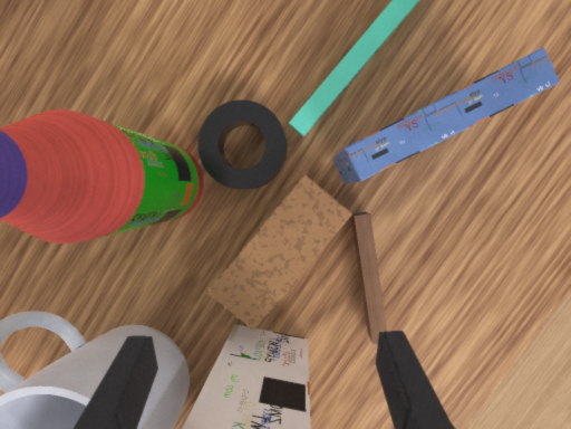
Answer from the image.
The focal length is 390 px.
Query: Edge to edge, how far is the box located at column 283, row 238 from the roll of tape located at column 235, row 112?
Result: 1.5 centimeters
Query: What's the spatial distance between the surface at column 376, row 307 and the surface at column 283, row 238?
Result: 8.1 centimeters
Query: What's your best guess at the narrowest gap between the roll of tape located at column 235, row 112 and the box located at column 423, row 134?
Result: 3.3 centimeters
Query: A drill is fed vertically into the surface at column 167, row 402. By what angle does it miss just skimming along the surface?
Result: 3°
